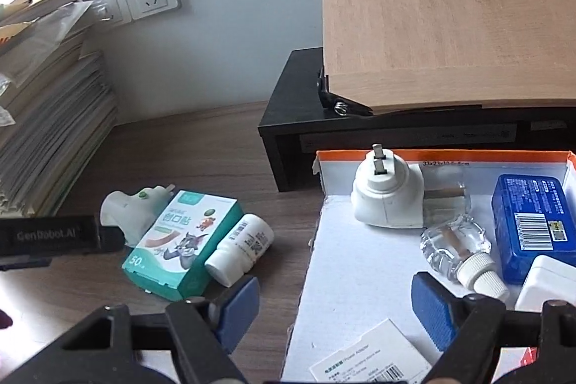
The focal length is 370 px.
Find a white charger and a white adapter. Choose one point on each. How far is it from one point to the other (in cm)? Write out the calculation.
White charger: at (549, 283), depth: about 19.4 cm
White adapter: at (388, 194), depth: about 26.3 cm
Offset across the image: about 10.7 cm
Depth offset = 26.3 - 19.4 = 6.9 cm
Straight-line distance = sqrt(offset across the image^2 + depth offset^2) = sqrt(10.7^2 + 6.9^2) = 12.7 cm
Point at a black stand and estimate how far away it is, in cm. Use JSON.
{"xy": [482, 137], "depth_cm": 37.0}
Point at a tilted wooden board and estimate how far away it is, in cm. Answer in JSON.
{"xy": [482, 18], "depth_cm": 30.4}
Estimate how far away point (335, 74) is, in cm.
31.0
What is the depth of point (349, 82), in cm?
29.1
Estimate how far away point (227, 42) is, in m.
0.476
